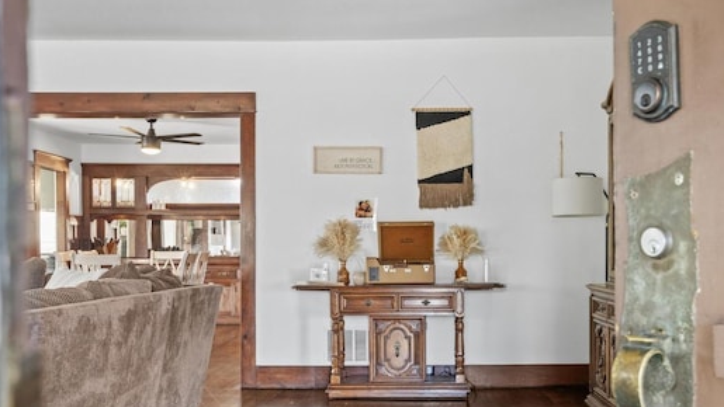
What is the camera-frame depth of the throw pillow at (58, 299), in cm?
215.4
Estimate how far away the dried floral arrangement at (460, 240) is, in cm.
448.8
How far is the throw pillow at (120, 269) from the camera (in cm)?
323.6
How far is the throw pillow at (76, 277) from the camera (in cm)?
377.0
